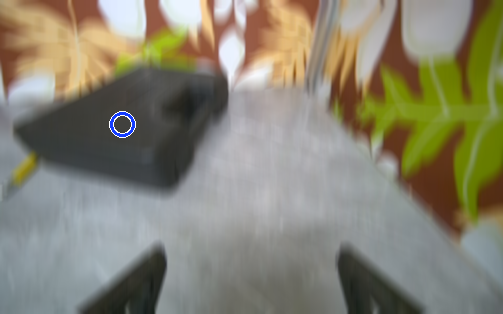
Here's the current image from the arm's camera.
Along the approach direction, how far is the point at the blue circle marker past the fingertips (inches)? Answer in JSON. {"answer_in": 5.2}
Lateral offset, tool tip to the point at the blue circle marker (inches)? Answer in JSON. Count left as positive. {"left_in": 5.8}
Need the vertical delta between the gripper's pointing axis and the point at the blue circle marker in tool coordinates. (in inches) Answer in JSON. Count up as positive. {"up_in": 1.1}
